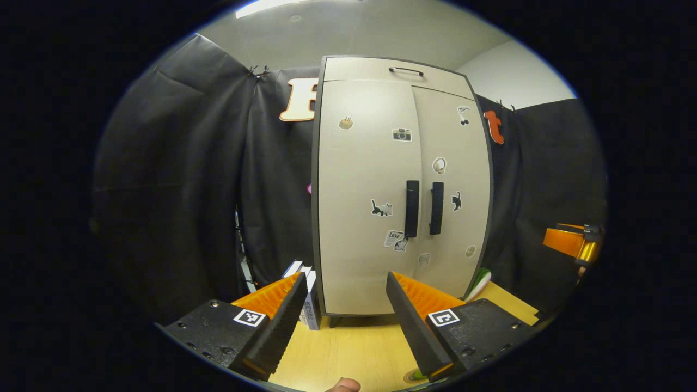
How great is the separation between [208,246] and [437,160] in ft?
2.61

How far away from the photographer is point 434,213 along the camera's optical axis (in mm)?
386

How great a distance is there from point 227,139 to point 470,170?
2.855ft

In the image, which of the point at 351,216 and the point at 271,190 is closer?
the point at 351,216

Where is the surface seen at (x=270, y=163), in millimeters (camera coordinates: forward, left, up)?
(736, 358, 184)

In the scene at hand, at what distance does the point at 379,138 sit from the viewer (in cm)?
38.2

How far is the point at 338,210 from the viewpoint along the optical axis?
39.2 centimetres

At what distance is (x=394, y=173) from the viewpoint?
1.264 feet

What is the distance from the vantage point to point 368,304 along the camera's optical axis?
1.358 ft

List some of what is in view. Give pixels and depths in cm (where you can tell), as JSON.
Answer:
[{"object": "wooden table", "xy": [354, 348]}, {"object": "cabinet", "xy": [400, 185], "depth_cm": 38.6}, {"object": "coaster", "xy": [412, 377]}]

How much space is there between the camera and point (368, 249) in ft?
1.30

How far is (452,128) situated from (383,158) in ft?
0.80

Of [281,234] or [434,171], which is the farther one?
[281,234]

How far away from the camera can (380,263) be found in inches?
15.73

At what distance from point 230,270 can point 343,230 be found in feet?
1.93

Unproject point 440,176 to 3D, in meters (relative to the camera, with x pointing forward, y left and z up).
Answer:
(0.393, -0.234, 0.064)

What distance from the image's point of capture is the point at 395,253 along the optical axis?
39.6 cm

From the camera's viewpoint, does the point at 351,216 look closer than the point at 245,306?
No
